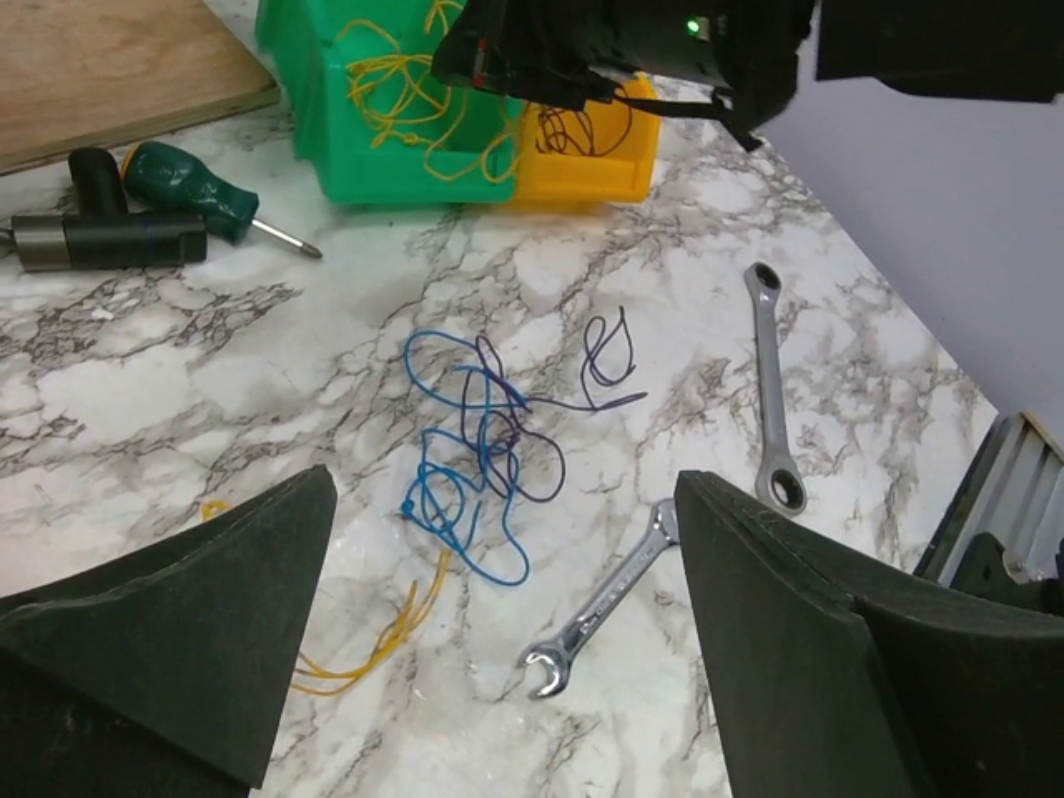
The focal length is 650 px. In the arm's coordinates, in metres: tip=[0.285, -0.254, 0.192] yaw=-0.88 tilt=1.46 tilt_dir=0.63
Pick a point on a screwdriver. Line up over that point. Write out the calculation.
Screwdriver: pixel (163, 175)
Where the gripper would land: (347, 644)
Error right in the picture: about -0.126 m
Error up in the picture: about 0.196 m
Picture right, in the arm's axes = (cos(yaw), sin(yaw)) = (cos(-0.88), sin(-0.88)) = (0.637, -0.771)
Picture up, in the arm's axes = (-sin(yaw), cos(yaw)) = (0.771, 0.637)
Move = error right * picture right + error up * picture up = -0.126 * (0.637, -0.771) + 0.196 * (0.771, 0.637) = (0.071, 0.222) m
Goal = tip + move = (0.285, -0.254) + (0.071, 0.222) = (0.356, -0.032) m
Length of the move = sqrt(0.071^2 + 0.222^2) = 0.233 m
Lined up already (within 0.02 m)? 0.233 >= 0.02, so no
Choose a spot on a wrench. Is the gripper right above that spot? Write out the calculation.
Wrench: pixel (556, 652)
Where the gripper would land: (347, 644)
Error right in the picture: about 0.101 m
Error up in the picture: about 0.006 m
Picture right, in the arm's axes = (cos(yaw), sin(yaw)) = (cos(-0.88), sin(-0.88)) = (0.637, -0.771)
Picture up, in the arm's axes = (-sin(yaw), cos(yaw)) = (0.771, 0.637)
Move = error right * picture right + error up * picture up = 0.101 * (0.637, -0.771) + 0.006 * (0.771, 0.637) = (0.069, -0.074) m
Goal = tip + move = (0.285, -0.254) + (0.069, -0.074) = (0.354, -0.328) m
Length of the move = sqrt(0.069^2 + (-0.074)^2) = 0.101 m
Lined up (within 0.02 m)? 0.101 >= 0.02, so no
